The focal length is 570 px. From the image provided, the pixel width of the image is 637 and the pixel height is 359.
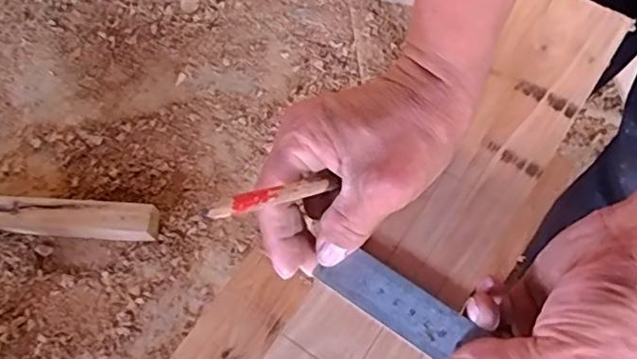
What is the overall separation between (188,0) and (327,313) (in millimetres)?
1218

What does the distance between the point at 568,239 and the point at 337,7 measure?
1139 millimetres

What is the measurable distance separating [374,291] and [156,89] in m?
1.106

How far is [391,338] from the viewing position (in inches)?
12.26

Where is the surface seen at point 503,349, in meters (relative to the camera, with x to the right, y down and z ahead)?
(0.090, 0.082, 0.276)

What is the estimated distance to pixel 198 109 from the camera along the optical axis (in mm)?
1281

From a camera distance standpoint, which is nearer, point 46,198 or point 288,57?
point 46,198

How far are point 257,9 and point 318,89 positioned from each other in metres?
0.269

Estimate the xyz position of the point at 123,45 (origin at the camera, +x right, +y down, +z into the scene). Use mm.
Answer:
(-463, -317, 1362)

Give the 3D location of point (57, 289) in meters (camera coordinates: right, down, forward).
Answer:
(-0.507, 0.213, 1.106)

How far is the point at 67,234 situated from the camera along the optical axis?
1.140 m

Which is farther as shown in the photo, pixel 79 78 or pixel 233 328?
pixel 79 78

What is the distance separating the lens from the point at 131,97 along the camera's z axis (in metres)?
1.303

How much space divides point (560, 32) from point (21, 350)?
1071 millimetres

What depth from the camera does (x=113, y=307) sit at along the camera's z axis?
1089 mm

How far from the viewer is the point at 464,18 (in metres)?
0.288

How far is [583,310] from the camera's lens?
255 mm

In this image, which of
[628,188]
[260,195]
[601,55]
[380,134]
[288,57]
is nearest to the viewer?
[260,195]

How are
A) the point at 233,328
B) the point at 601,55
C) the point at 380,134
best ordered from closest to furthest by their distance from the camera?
1. the point at 380,134
2. the point at 601,55
3. the point at 233,328

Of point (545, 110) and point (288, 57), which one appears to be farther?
point (288, 57)

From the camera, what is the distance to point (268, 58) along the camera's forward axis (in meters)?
1.327

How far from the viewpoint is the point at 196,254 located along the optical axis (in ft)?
3.681

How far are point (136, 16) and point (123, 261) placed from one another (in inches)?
24.17
